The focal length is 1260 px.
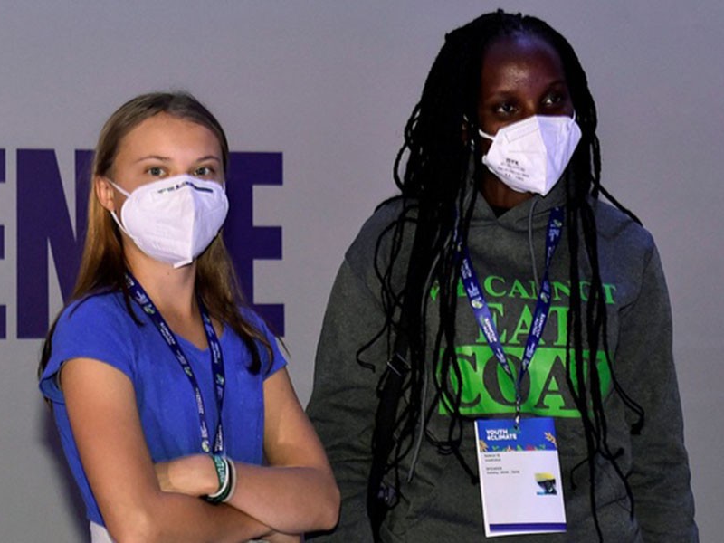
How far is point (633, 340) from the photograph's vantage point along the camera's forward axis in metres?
2.44

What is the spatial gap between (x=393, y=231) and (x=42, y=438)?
1.92 m

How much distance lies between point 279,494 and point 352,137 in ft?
7.23

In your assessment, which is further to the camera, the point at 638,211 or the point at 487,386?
the point at 638,211

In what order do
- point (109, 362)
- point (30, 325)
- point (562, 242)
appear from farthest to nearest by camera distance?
point (30, 325)
point (562, 242)
point (109, 362)

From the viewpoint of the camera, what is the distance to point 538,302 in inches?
92.1

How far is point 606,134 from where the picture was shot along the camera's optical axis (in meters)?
4.35

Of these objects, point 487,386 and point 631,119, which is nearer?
point 487,386

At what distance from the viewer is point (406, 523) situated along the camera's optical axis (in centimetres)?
230

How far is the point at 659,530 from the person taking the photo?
244cm

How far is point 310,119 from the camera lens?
4.16 metres

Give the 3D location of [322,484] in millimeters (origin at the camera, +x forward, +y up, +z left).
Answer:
(2258, -383, 71)

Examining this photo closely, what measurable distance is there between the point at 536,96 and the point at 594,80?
6.90ft

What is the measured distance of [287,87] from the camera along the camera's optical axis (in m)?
4.14

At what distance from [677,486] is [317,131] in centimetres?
209

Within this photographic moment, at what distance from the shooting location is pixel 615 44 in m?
4.35

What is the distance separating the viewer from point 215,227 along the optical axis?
7.59 feet

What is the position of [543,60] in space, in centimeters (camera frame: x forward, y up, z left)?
(233, 39, -34)

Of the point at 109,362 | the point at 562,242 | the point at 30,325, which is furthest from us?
the point at 30,325

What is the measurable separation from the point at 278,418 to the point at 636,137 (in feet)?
8.03

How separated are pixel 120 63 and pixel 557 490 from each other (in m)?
2.35

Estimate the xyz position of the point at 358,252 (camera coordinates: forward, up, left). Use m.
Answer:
(2.47, 0.04, 0.01)
